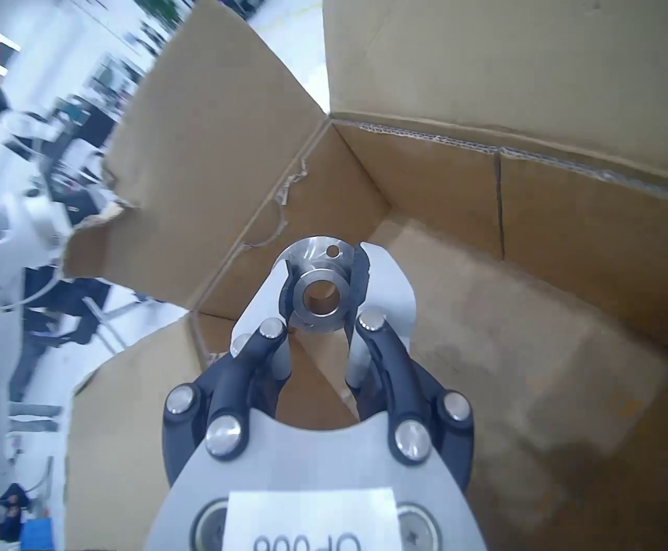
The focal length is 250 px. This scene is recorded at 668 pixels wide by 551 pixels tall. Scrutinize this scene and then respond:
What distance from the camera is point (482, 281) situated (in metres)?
0.237

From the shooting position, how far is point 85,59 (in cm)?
419.6

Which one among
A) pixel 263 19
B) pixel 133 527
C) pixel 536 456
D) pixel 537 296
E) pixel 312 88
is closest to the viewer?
pixel 133 527

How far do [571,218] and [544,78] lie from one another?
70 millimetres

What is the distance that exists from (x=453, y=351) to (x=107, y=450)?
287mm

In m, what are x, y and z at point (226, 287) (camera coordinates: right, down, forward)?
(-0.094, 0.019, 0.247)

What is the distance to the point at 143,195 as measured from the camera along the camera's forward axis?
188 millimetres

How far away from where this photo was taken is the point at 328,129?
0.722 ft

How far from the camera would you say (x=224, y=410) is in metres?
0.062

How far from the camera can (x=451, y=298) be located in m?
0.250

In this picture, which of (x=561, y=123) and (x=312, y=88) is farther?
(x=312, y=88)

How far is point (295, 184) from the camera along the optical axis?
231 millimetres

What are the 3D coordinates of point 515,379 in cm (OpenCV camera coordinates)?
(16.1, 9.2, 19.6)

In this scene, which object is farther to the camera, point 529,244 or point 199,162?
point 199,162

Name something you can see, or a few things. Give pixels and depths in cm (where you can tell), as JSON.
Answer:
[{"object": "round metal flange", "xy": [318, 298]}, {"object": "box floor", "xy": [523, 334], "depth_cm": 20.4}]

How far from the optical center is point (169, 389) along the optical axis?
7.45 inches

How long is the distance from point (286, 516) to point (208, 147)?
218 millimetres

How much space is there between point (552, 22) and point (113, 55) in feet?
23.394
